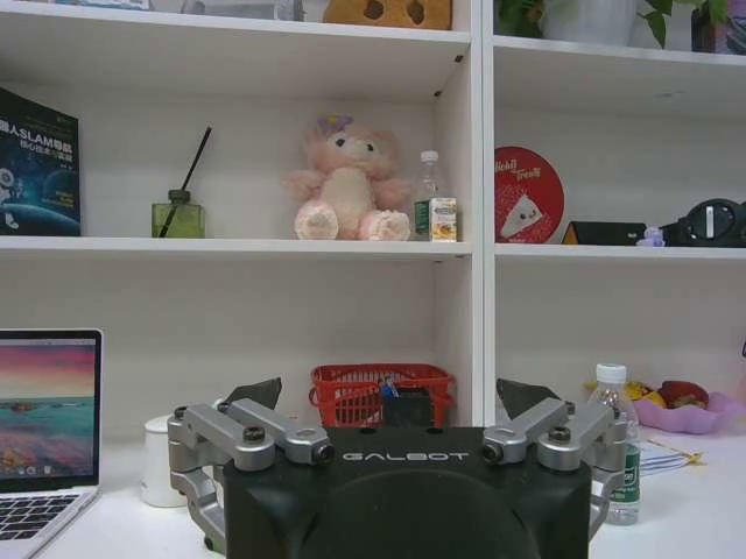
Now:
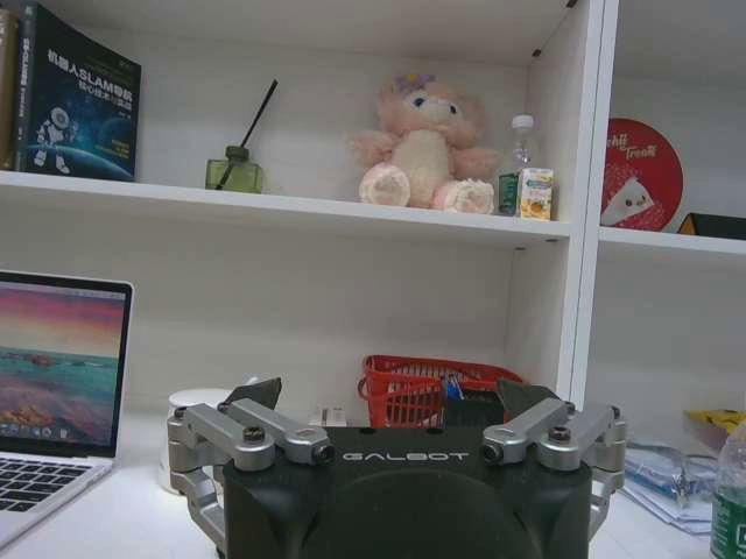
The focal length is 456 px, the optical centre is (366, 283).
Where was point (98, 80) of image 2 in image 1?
[38, 137]
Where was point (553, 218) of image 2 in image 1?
[458, 238]
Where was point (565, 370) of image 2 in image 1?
[478, 363]
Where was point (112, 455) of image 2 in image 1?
[96, 483]
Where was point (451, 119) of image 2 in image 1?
[369, 156]
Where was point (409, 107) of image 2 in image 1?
[332, 147]
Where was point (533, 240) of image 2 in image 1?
[445, 257]
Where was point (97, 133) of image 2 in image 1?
[41, 187]
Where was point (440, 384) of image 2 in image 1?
[378, 386]
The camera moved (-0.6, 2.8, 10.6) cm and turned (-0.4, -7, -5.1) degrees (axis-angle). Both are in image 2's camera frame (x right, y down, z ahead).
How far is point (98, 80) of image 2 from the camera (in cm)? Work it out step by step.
Match in image 1: (38, 137)
Lens distortion: small
With the camera's turn undone = (38, 137) rotated by (0.4, 7, 5.1) degrees = (128, 120)
Parallax in y = 120 - 80 = 40 px
Pixels from centre = 120 - 283 = -163 px
Depth = (focal length * move down - pixels from centre * move ahead) / parallax = (456 * 2.8 - (-163) * 10.6) / 40 = (1276.8 - (-1727.8)) / 40 = 3004.6 / 40 = 75.1 cm
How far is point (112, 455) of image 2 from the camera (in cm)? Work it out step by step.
Match in image 1: (96, 483)
Lens distortion: small
With the camera's turn undone = (96, 483) rotated by (0.4, 7, 5.1) degrees = (152, 446)
Parallax in x = 152 - 112 = 40 px
Pixels from centre = 152 - 366 = -214 px
Depth = (focal length * move right - pixels from centre * move ahead) / parallax = (456 * (-0.6) - (-214) * 10.6) / 40 = (-273.6 - (-2268.4)) / 40 = 1994.8 / 40 = 49.9 cm
